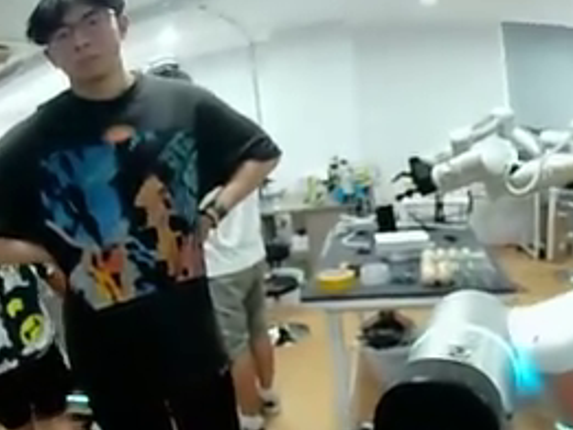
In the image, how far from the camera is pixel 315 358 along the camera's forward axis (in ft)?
8.759

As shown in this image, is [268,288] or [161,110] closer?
[161,110]

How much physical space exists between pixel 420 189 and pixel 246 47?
3954mm

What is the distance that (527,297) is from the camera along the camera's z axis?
322.6cm

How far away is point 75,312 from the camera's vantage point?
96.2 centimetres

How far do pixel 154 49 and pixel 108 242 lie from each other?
4113 millimetres

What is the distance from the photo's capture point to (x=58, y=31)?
82.2 centimetres

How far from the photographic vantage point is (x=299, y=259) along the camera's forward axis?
3689mm

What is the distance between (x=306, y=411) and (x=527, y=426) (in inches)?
42.24

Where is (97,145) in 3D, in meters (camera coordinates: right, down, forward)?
(-0.384, -0.162, 0.906)

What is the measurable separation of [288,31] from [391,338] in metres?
3.710

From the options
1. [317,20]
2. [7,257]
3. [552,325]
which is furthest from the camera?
[317,20]

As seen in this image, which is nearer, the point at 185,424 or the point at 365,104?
the point at 185,424

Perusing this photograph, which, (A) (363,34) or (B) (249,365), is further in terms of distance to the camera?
(A) (363,34)

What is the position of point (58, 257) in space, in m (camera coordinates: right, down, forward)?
(-0.495, 0.063, 0.930)

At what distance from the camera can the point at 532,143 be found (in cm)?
206.0

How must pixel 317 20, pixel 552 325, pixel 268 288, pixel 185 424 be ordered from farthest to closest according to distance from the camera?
pixel 317 20, pixel 268 288, pixel 185 424, pixel 552 325

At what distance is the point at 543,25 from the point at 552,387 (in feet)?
17.072

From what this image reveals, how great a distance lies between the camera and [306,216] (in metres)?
3.757

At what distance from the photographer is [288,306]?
3.573 metres

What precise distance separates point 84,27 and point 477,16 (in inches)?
177.19

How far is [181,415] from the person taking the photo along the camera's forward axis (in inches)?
42.42

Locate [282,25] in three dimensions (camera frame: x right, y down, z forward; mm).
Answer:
(-91, -1974, 4519)
